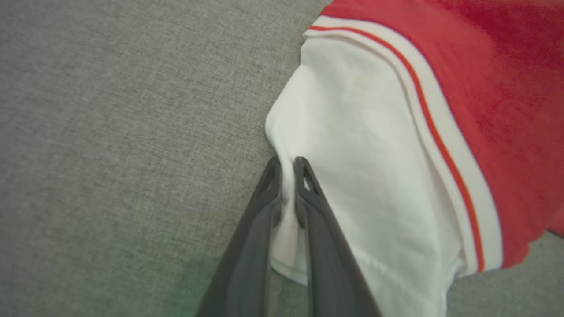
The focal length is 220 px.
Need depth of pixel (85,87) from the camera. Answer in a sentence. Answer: The estimated depth of pixel (85,87) from the camera is 9.2 centimeters.
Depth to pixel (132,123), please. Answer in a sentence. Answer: From the viewpoint of this photo, pixel (132,123) is 9.1 centimeters away.
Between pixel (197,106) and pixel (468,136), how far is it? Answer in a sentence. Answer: From pixel (468,136) to pixel (197,106) it is 12.5 centimeters.
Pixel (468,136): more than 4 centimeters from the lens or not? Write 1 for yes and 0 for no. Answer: 1
